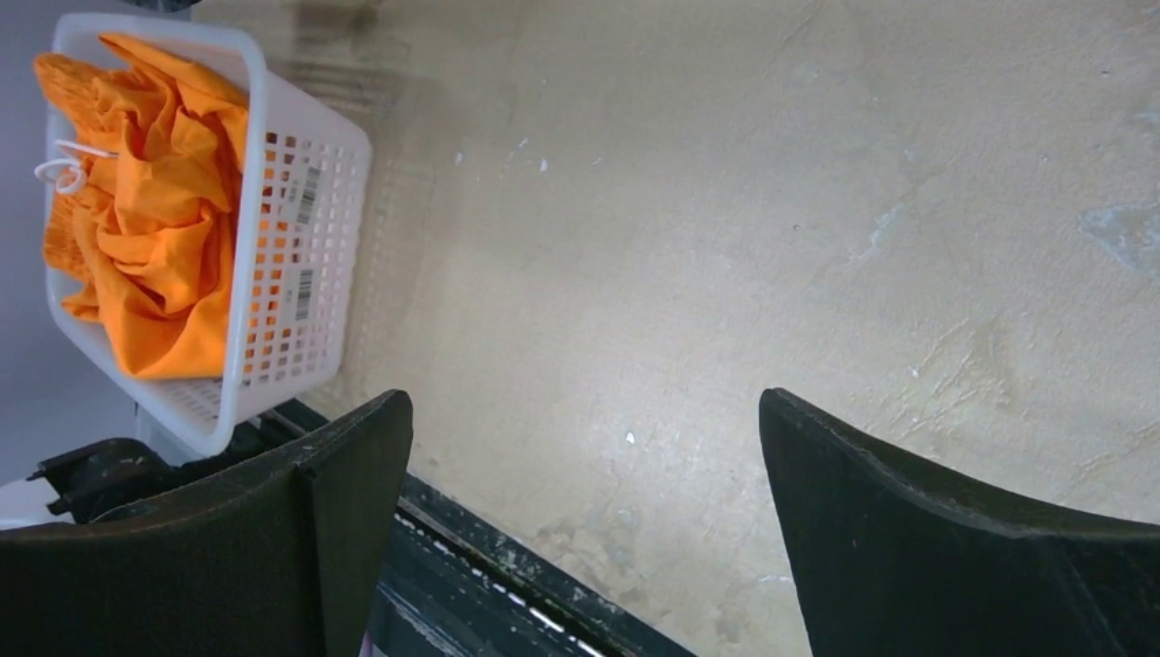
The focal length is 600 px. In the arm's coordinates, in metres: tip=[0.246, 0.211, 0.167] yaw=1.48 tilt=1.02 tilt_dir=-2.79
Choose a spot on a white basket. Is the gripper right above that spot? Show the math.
White basket: at (296, 236)
Where the gripper would land: (778, 366)
Gap right in the picture ≈ -0.287 m
Gap up in the picture ≈ 0.078 m
Picture right, in the arm's axes = (cos(yaw), sin(yaw)) = (cos(1.48), sin(1.48)) = (0.091, 0.996)
Picture up, in the arm's axes = (-sin(yaw), cos(yaw)) = (-0.996, 0.091)
Move = gap right × picture right + gap up × picture up = -0.287 × (0.091, 0.996) + 0.078 × (-0.996, 0.091) = (-0.104, -0.279) m
New position = tip + move = (0.246, 0.211) + (-0.104, -0.279) = (0.142, -0.068) m
Length of the move = √((-0.104)² + (-0.279)²) = 0.298 m
Lined up (within 0.02 m)? 0.298 ≥ 0.02, so no
